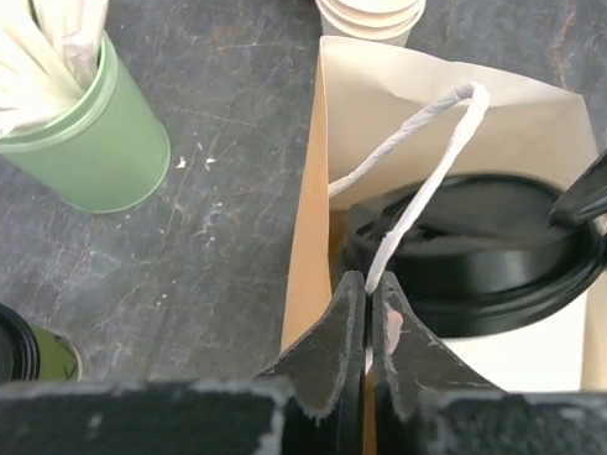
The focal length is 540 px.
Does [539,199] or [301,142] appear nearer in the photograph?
[539,199]

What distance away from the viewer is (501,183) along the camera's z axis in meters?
0.180

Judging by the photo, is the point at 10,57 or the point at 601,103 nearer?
the point at 10,57

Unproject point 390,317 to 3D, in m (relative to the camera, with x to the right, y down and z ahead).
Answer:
(0.017, 0.018, 0.105)

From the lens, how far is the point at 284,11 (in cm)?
53.7

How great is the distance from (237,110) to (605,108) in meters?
0.365

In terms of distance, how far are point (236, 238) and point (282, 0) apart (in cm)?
24.9

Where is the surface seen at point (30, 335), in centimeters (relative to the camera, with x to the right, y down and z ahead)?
(-16.6, 6.6, 35.5)

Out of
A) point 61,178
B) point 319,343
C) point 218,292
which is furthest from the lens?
point 218,292

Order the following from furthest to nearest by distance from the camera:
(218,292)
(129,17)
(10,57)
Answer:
(129,17), (218,292), (10,57)

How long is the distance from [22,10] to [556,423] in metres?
0.388

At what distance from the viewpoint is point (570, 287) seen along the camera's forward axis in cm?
14.3

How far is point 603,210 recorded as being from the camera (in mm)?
143

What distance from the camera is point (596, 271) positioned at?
0.147 m

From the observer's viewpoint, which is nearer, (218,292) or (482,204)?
(482,204)

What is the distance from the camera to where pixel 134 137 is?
41.9 centimetres

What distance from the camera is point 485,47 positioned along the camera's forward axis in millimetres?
523

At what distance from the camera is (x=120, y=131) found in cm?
39.7

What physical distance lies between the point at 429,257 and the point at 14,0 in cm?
31.0

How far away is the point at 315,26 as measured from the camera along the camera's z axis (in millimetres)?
532

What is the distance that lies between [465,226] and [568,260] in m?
0.032

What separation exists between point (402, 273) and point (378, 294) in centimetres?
3.2

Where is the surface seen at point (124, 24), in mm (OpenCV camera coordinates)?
(-170, -196, 536)
